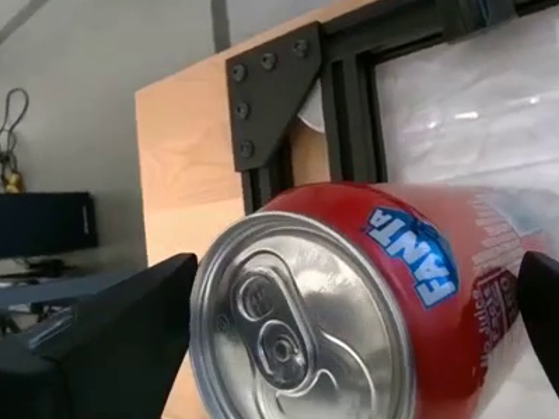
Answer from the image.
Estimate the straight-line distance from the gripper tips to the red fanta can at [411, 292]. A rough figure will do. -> Distance is 3 cm.
